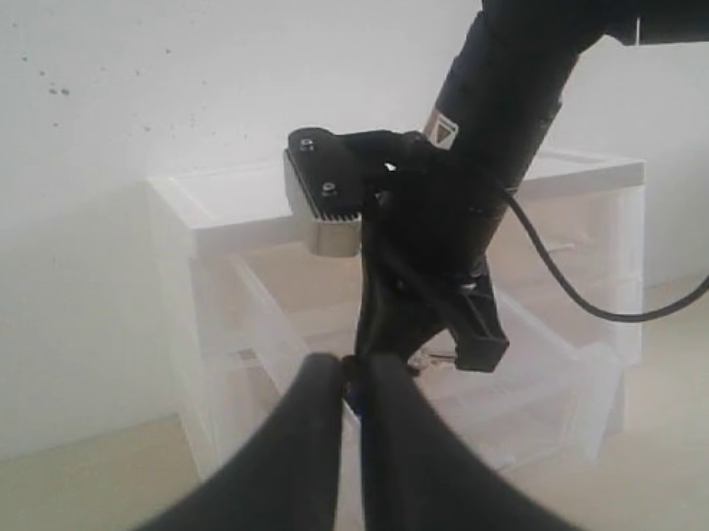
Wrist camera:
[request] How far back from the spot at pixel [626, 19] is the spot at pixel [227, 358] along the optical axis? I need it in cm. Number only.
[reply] 16.3
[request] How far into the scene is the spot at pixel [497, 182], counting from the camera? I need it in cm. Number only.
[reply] 36.3
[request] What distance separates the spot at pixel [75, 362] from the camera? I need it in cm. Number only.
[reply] 65.1
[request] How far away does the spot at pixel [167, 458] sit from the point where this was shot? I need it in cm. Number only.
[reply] 63.7
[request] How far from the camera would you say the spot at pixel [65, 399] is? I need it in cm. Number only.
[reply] 65.7
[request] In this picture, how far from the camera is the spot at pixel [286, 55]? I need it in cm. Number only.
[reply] 65.2
